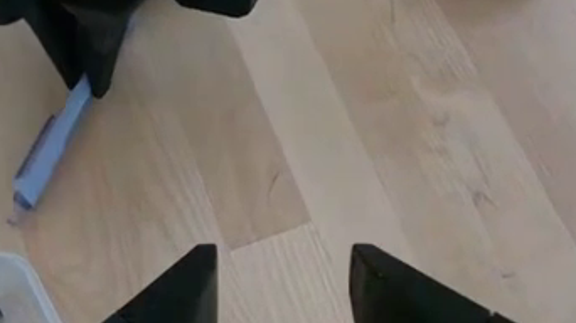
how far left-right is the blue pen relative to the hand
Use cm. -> Left 10.0 cm
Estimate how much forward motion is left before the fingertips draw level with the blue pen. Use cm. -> Roughly 15.9 cm
